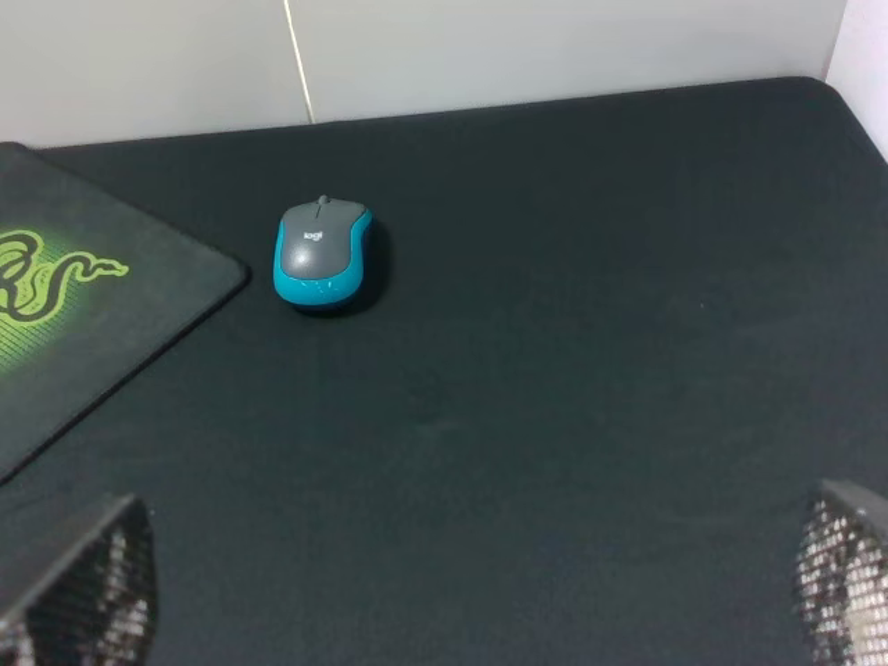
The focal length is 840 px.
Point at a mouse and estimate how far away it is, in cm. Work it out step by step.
Pixel: (322, 235)
Edge pixels: (277, 246), (363, 259)
Size in pixels = √((363 − 277)² + (259 − 246)²) = 87 px
Actual size ≈ 5.4 cm
Depth = focal length × actual size ÷ size in pixels = 840 × 5.4 ÷ 87 = 52.1 cm
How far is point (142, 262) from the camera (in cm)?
54.9
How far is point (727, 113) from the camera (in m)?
0.616
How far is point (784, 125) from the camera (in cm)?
60.1
